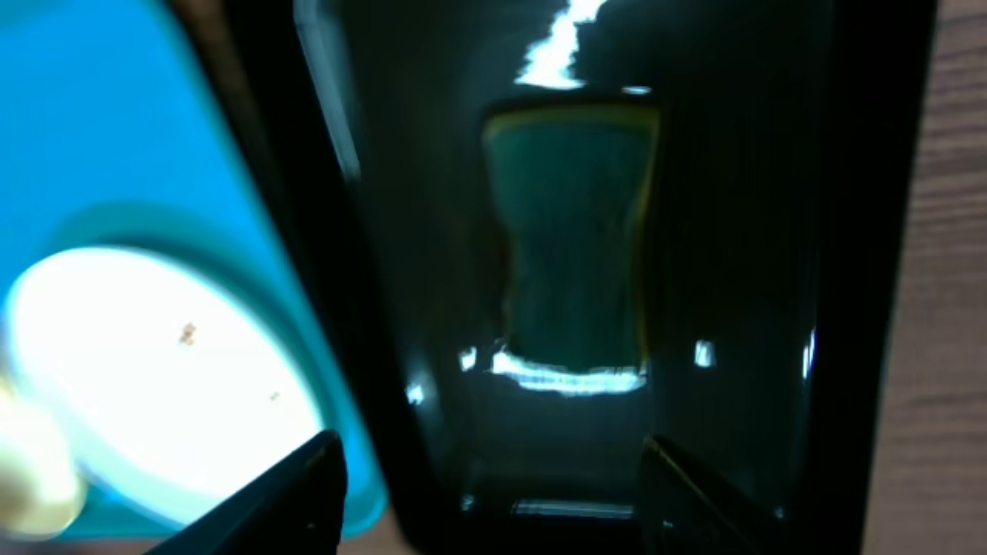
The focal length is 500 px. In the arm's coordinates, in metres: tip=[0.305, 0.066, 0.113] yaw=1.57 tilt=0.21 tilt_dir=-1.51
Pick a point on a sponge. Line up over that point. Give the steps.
Sponge: pixel (574, 253)
Going straight down, the gripper lands at: (552, 237)
Error right in the picture: about 0.009 m
Error up in the picture: about -0.007 m
Picture right, in the arm's axes = (cos(yaw), sin(yaw)) = (cos(1.57), sin(1.57)) = (0.001, 1.000)
Picture up, in the arm's axes = (-sin(yaw), cos(yaw)) = (-1.000, 0.001)
Move = error right * picture right + error up * picture up = 0.009 * (0.001, 1.000) + (-0.007) * (-1.000, 0.001) = (0.007, 0.009) m
Goal = tip + move = (0.305, 0.066) + (0.007, 0.009) = (0.312, 0.075) m
Distance to move = sqrt(0.007^2 + 0.009^2) = 0.011 m
Already lined up (within 0.02 m)? 0.011 < 0.02, so yes
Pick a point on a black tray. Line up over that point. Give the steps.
Black tray: pixel (741, 230)
Going straight down, the gripper lands at: (552, 237)
Error right in the picture: about 0.069 m
Error up in the picture: about 0.009 m
Picture right, in the arm's axes = (cos(yaw), sin(yaw)) = (cos(1.57), sin(1.57)) = (0.001, 1.000)
Picture up, in the arm's axes = (-sin(yaw), cos(yaw)) = (-1.000, 0.001)
Move = error right * picture right + error up * picture up = 0.069 * (0.001, 1.000) + 0.009 * (-1.000, 0.001) = (-0.009, 0.069) m
Goal = tip + move = (0.305, 0.066) + (-0.009, 0.069) = (0.296, 0.135) m
Distance to move = sqrt((-0.009)^2 + 0.069^2) = 0.070 m
Already lined up (within 0.02 m)? 0.070 >= 0.02, so no
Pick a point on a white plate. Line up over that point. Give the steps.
White plate: pixel (154, 384)
Going straight down, the gripper lands at: (552, 237)
Error right in the picture: about -0.226 m
Error up in the picture: about -0.110 m
Picture right, in the arm's axes = (cos(yaw), sin(yaw)) = (cos(1.57), sin(1.57)) = (0.001, 1.000)
Picture up, in the arm's axes = (-sin(yaw), cos(yaw)) = (-1.000, 0.001)
Move = error right * picture right + error up * picture up = -0.226 * (0.001, 1.000) + (-0.110) * (-1.000, 0.001) = (0.110, -0.226) m
Goal = tip + move = (0.305, 0.066) + (0.110, -0.226) = (0.415, -0.160) m
Distance to move = sqrt(0.110^2 + (-0.226)^2) = 0.251 m
Already lined up (within 0.02 m)? 0.251 >= 0.02, so no
